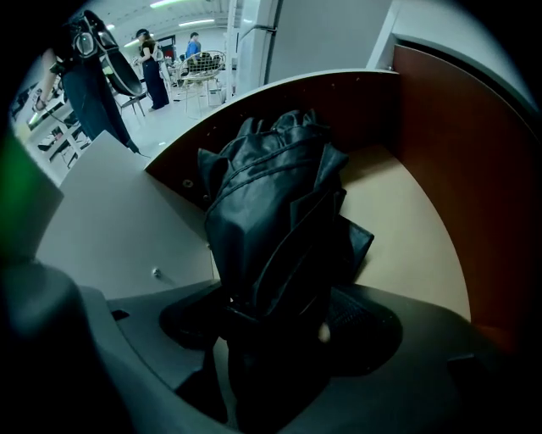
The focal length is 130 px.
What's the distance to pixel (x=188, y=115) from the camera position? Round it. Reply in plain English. In camera coordinates, pixel (x=188, y=115) has a depth of 1.2 m.
